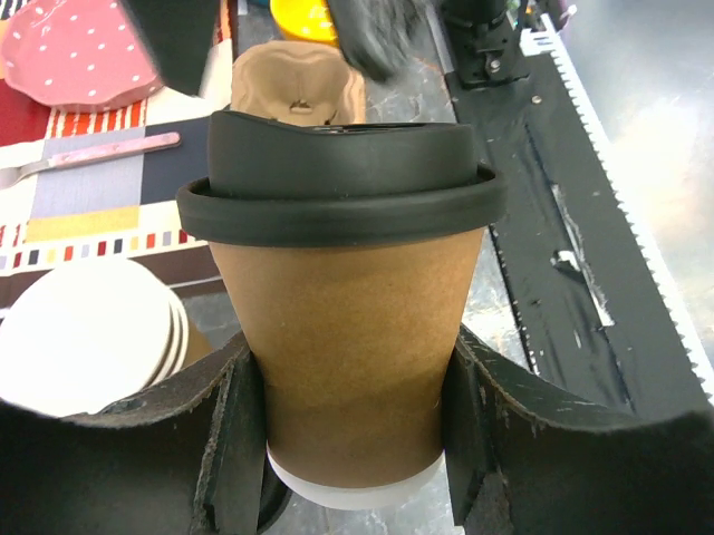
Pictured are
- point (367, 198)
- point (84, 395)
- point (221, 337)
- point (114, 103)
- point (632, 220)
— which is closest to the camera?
point (367, 198)

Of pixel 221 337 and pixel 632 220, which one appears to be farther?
pixel 632 220

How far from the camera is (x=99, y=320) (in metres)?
0.226

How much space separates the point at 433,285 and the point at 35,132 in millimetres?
491

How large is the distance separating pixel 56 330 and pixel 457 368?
8.49 inches

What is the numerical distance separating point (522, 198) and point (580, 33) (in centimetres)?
22.3

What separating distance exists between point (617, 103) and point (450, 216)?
0.429 m

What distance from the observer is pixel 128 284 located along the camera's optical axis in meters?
0.234

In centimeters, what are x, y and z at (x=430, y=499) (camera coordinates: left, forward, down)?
(-4.5, 29.1, 15.5)

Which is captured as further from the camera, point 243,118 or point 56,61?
point 56,61

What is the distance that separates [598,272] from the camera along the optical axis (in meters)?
0.349

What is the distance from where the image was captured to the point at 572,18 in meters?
0.467

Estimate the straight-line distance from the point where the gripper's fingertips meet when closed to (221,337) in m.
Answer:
0.222

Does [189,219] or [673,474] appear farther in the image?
[189,219]

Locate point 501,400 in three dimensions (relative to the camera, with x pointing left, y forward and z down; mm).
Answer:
(-25, 80, 24)

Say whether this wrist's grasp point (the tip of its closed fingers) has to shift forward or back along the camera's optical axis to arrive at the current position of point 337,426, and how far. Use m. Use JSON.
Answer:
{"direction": "back", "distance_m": 0.040}

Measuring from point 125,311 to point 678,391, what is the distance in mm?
367

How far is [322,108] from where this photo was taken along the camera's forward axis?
15.17 inches

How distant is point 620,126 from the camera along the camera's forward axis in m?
0.407

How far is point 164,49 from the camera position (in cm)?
13.3

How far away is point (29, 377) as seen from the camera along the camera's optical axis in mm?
217

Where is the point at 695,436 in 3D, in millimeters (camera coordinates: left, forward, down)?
(-29, 38, 15)

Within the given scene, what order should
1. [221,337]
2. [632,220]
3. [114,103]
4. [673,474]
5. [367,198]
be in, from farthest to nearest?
1. [114,103]
2. [632,220]
3. [221,337]
4. [367,198]
5. [673,474]

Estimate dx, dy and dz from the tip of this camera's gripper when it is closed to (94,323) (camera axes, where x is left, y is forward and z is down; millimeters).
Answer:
(138, 76, 10)

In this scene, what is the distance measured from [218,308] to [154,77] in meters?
0.250

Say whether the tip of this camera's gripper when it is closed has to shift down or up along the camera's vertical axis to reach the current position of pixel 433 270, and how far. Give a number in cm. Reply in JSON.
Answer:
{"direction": "up", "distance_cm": 1.8}

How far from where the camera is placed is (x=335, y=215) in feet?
0.267
